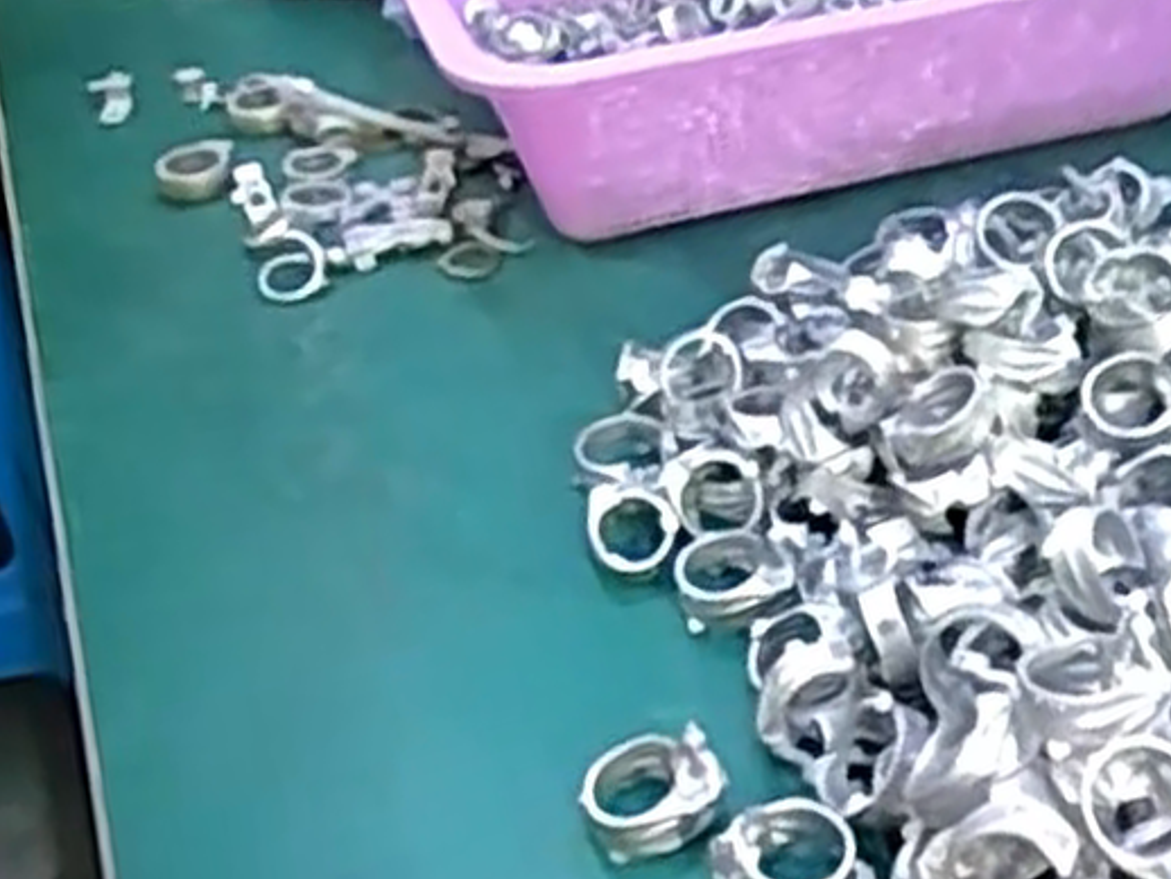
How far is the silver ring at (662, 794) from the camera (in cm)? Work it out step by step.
Edges: (586, 823), (721, 766)
Physical size: about 3.2 cm
Apparent size = sqrt((721 - 586)^2 + (823 - 766)^2) = 147 px
Focal length: about 1660 px
Distance from the camera = focal length * physical size / apparent size = 1660 * 3.2 / 147 = 36.1 cm
